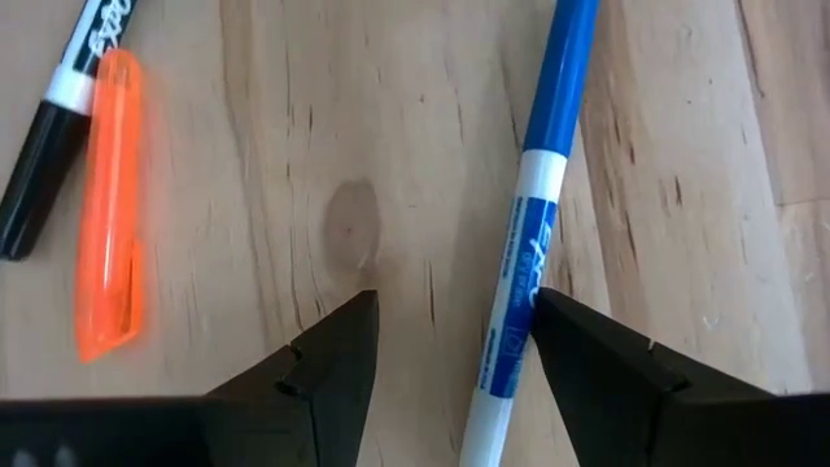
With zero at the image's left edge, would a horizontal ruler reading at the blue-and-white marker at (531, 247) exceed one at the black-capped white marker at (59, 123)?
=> Yes.
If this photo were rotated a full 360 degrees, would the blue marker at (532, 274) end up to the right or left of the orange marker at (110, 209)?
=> Right.
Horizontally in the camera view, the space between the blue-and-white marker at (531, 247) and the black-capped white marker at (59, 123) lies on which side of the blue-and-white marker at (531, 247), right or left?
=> Left.
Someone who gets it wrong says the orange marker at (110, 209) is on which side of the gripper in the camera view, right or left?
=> Right.
